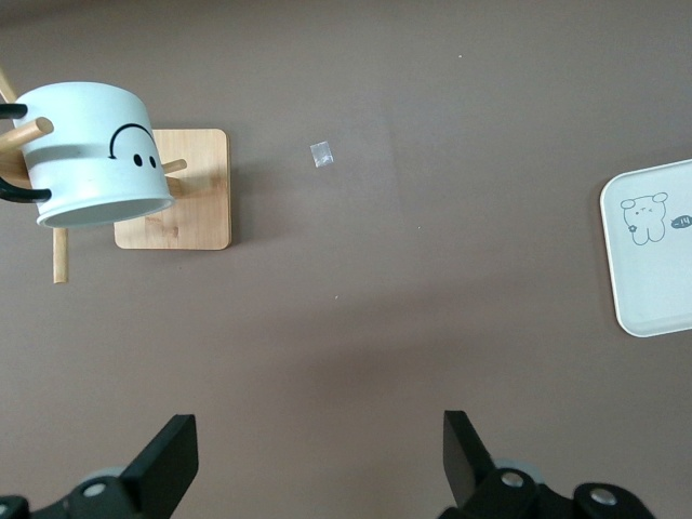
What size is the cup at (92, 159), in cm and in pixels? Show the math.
True size ≈ 11.5 cm
Endpoints: (74, 83), (108, 223)
Size in the image = √((108 - 74)² + (223 - 83)²) = 144 px
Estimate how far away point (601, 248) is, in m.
0.55
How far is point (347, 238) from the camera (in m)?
0.57
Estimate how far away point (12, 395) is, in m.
0.62
